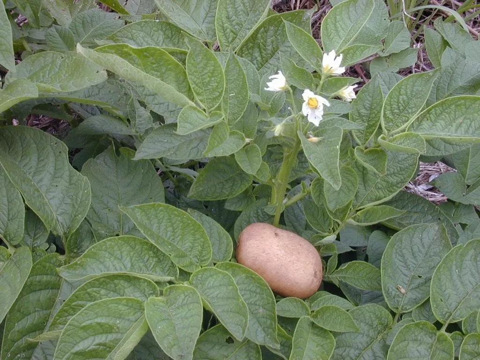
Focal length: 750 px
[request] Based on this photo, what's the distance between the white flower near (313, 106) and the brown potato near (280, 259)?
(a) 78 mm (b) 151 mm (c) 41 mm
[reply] b
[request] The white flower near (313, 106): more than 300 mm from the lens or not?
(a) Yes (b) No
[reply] a
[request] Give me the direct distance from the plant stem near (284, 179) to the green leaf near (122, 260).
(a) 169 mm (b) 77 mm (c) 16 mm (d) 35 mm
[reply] a
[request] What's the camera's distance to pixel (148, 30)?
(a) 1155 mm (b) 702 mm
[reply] b
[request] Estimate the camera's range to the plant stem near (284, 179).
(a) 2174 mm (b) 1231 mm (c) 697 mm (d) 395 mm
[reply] c
